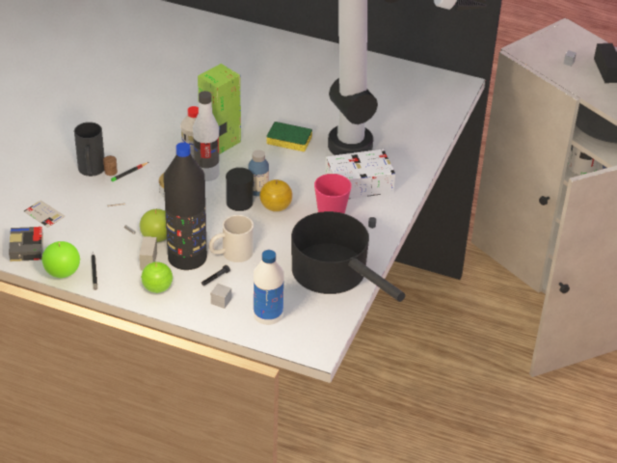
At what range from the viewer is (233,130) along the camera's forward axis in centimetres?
325.8

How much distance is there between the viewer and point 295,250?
2879mm

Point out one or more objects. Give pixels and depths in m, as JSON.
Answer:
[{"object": "box", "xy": [224, 102], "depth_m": 3.176}, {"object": "sponge", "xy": [289, 136], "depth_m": 3.282}]

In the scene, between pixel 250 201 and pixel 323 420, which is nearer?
pixel 250 201

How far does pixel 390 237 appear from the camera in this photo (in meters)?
3.052

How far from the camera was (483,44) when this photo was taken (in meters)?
3.476

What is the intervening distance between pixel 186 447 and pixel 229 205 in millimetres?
765

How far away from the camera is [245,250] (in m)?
2.956

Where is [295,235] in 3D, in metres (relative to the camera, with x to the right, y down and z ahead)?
(-0.029, 0.010, 2.944)

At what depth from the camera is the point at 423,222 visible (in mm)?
3930

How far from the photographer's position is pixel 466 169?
374.9 cm

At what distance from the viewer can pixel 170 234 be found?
2900 millimetres

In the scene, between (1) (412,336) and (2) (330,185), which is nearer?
(2) (330,185)

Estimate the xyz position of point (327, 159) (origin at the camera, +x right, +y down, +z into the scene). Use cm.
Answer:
(4.5, -17.0, 316.2)

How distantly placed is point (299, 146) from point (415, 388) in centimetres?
82.7

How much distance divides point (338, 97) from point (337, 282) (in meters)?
0.522

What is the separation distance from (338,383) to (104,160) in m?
0.968

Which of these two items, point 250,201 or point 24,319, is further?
point 250,201
